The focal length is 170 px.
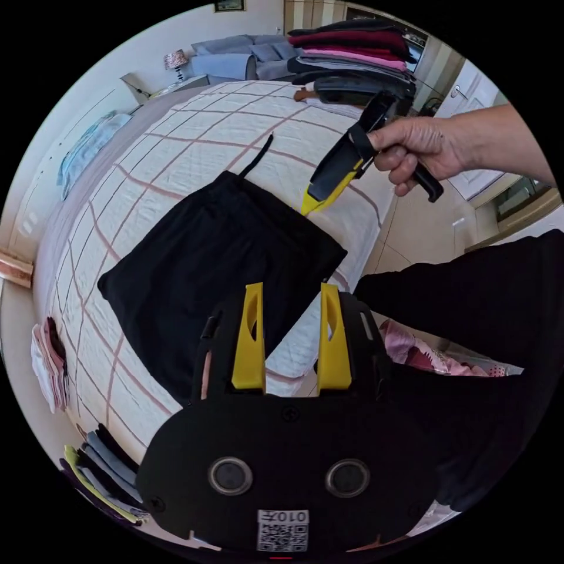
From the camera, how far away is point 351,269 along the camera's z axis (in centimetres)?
29.4

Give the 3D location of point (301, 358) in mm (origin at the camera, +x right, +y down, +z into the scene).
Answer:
(30, 120, 263)

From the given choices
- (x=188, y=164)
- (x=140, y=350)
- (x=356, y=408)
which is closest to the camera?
(x=356, y=408)

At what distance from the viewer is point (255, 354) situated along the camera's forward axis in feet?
0.24

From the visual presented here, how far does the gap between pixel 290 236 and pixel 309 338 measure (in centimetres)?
17.3

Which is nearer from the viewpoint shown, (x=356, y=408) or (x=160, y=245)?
(x=356, y=408)

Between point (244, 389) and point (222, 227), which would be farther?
point (222, 227)

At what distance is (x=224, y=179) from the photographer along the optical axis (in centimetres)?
28.6

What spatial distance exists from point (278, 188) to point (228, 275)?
0.654 feet

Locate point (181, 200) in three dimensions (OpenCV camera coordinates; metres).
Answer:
(-0.230, -0.195, 0.297)

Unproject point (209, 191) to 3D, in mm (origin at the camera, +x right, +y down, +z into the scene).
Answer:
(-150, -194, 280)

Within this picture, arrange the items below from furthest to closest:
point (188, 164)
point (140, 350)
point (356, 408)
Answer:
point (188, 164) → point (140, 350) → point (356, 408)

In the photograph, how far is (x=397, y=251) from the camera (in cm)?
100.9

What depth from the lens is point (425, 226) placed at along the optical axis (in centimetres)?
104.4

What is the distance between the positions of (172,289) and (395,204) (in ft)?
5.00

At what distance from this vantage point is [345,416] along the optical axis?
1.75 inches

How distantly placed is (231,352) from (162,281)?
258mm

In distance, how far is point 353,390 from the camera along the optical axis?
0.06 meters

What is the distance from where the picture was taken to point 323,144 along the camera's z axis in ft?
1.06

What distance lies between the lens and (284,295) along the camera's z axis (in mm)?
253

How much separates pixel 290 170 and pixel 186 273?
0.30 m

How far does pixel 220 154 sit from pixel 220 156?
1.1cm
